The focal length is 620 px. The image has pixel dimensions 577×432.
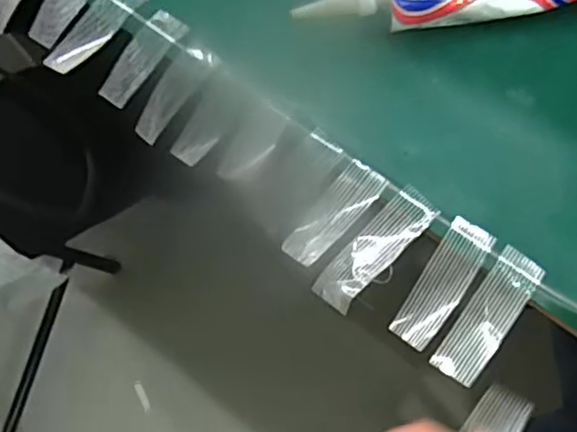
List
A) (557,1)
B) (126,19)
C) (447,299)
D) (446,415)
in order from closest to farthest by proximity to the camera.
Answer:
(447,299) → (557,1) → (126,19) → (446,415)

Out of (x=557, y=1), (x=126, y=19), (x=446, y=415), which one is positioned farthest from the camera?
(x=446, y=415)

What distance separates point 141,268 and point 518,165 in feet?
3.079

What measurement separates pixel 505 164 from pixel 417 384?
0.709 metres

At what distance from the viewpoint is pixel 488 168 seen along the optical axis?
10.58 inches

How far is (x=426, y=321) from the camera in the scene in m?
0.256

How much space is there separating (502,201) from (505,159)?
2.1 cm

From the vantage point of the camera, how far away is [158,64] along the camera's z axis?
329 mm

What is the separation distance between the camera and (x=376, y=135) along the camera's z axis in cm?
28.7

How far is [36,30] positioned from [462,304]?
0.257 metres

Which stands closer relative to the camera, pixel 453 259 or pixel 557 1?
pixel 453 259

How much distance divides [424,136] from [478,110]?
29 mm

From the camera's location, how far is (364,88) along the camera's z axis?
29.7 centimetres

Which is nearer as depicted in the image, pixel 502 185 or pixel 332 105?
pixel 502 185

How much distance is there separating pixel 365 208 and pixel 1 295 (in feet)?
1.490

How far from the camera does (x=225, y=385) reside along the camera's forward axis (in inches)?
44.89

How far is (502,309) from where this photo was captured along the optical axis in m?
0.249

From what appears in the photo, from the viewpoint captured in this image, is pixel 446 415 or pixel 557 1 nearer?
pixel 557 1

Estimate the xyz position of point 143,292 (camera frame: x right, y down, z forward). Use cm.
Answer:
(-24.1, 13.4, 114.5)

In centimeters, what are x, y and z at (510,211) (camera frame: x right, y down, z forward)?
(9.7, -0.2, 26.0)

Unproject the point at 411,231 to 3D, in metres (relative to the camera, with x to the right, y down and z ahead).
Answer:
(0.054, 0.007, 0.267)

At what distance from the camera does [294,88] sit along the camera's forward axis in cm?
30.7

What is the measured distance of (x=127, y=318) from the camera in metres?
1.157
